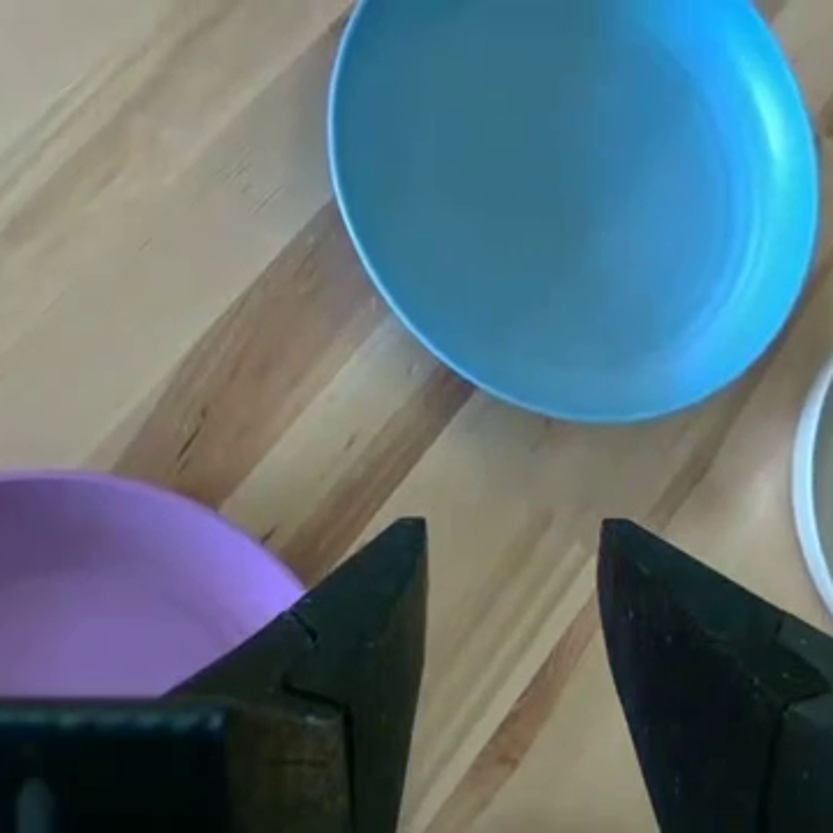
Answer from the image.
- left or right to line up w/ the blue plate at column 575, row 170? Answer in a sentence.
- To grasp the blue plate at column 575, row 170, the jaws have to slide right.
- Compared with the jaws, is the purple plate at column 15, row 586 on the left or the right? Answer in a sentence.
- Relative to my fingers, the purple plate at column 15, row 586 is on my left.
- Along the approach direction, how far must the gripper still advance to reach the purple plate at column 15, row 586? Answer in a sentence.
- The axial distance from the jaws to the purple plate at column 15, row 586 is 10.8 cm.
